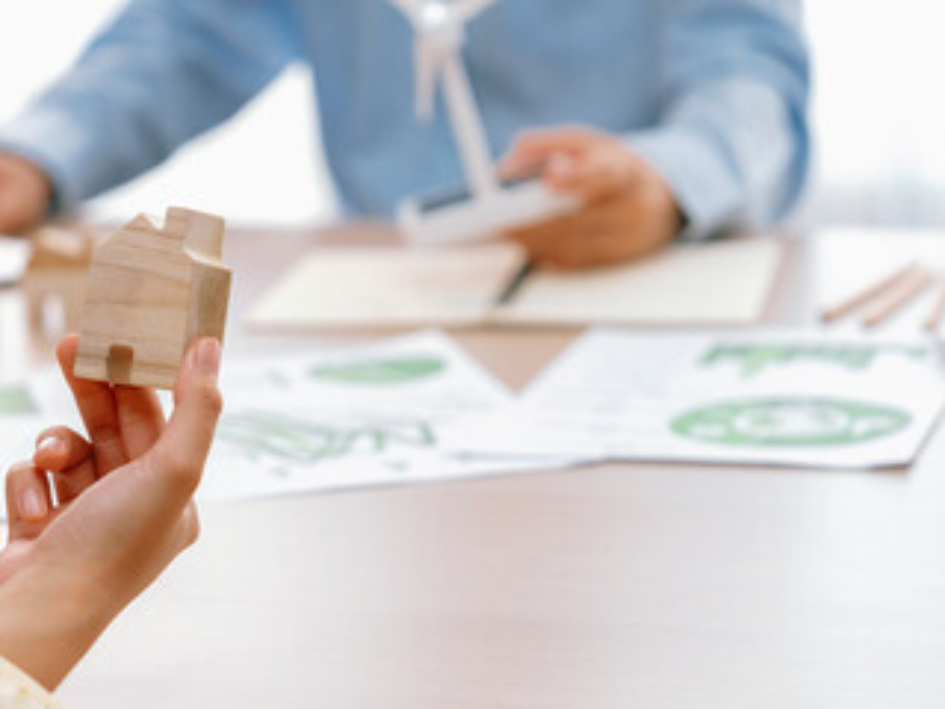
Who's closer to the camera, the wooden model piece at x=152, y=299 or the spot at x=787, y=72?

Should be the wooden model piece at x=152, y=299.

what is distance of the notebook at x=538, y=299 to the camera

About 1.6 m.

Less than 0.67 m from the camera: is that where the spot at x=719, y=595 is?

Nope.

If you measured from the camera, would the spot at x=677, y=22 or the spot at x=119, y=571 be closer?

That's the spot at x=119, y=571.

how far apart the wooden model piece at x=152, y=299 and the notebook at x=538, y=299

It comes to 0.6 m.

